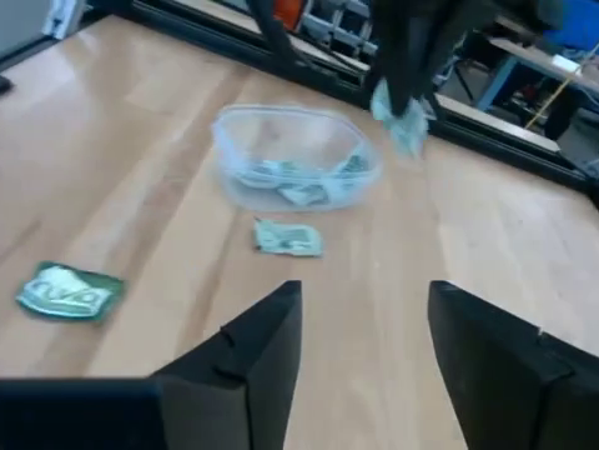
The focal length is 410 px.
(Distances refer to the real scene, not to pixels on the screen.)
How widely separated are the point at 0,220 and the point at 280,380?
254 millimetres

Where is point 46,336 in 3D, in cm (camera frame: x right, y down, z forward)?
(-12.9, 5.8, 21.6)

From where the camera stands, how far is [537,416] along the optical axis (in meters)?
0.059

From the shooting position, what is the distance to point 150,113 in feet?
1.274

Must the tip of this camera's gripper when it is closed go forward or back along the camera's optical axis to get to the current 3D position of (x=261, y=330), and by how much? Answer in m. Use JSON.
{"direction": "back", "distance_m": 0.032}

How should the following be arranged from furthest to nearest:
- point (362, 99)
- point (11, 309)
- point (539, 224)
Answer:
point (362, 99) → point (539, 224) → point (11, 309)

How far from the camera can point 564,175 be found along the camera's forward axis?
579 millimetres

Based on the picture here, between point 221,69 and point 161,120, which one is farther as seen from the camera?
point 221,69

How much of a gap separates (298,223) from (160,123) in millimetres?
162

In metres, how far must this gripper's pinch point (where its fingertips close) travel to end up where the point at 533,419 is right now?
0.053

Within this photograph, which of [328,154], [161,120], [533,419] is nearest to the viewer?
[533,419]

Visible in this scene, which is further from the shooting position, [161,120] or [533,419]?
[161,120]

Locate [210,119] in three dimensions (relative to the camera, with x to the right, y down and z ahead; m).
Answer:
(-0.089, -0.105, 0.413)

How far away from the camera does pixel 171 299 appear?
0.828 feet

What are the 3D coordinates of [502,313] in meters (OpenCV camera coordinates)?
(0.042, 0.018, 0.081)

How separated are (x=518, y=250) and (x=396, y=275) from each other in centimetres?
17.6

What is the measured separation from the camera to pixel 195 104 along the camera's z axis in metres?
0.425

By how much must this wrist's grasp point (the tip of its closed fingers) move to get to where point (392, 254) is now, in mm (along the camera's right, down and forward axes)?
(62, 6, 238)

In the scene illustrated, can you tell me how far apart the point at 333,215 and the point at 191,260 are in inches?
5.36

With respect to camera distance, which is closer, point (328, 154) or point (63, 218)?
point (63, 218)

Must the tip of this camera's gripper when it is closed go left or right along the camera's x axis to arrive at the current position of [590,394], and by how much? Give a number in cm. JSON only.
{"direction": "right", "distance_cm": 1.9}

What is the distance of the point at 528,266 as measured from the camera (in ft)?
1.310

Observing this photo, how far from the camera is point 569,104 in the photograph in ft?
6.921

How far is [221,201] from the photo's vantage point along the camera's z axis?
0.330 m

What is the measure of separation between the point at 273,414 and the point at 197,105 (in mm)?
395

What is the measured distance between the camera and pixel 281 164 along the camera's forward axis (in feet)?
1.137

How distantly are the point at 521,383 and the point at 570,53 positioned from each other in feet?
7.896
